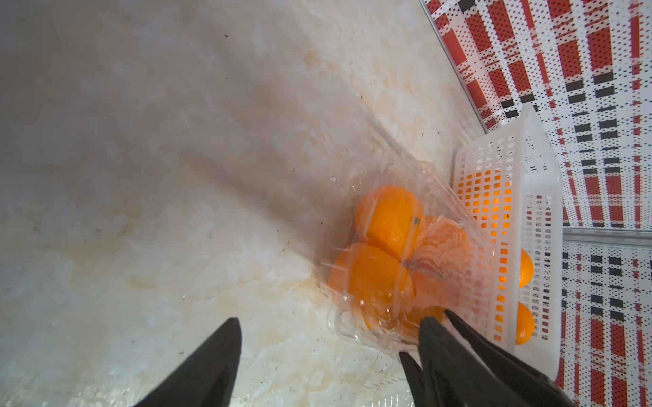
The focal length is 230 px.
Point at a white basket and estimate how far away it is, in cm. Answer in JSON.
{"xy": [508, 175], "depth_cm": 30.5}
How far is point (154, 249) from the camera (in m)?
0.143
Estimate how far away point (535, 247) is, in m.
0.437
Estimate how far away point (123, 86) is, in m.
0.136
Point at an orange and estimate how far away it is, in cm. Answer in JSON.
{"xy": [390, 209], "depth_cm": 21.1}
